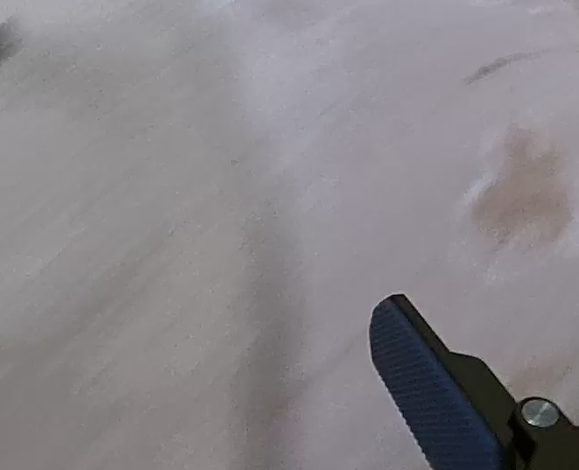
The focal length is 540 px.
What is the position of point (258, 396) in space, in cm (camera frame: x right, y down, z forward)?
(-0.7, 4.7, 15.3)

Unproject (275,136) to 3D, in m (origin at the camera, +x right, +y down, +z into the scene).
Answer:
(-0.005, -0.035, 0.191)

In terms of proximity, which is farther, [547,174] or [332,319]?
[547,174]

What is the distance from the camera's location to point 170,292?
0.158 m

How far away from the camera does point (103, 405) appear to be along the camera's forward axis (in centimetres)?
14.3

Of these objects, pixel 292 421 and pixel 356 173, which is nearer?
pixel 292 421

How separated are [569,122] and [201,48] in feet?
0.538

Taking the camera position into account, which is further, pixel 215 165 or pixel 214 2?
pixel 214 2

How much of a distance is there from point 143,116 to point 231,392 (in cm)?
9.8

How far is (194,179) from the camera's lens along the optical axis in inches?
6.85

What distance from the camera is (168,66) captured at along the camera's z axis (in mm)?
192

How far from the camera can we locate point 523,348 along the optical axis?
6.68 inches

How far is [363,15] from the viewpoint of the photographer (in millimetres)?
222

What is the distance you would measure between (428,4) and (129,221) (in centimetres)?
17.0

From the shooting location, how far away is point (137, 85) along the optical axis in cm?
18.5

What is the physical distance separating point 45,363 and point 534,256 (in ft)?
0.549

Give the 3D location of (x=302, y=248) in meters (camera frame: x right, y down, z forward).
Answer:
(0.004, 0.004, 0.174)

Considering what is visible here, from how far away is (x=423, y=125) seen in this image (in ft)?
0.658

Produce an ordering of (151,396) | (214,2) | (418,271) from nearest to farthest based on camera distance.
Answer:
(151,396), (418,271), (214,2)

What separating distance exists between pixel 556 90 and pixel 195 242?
175mm

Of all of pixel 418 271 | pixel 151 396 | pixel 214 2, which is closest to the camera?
pixel 151 396

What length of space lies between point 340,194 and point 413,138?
0.129ft

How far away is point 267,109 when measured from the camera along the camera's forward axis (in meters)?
0.195
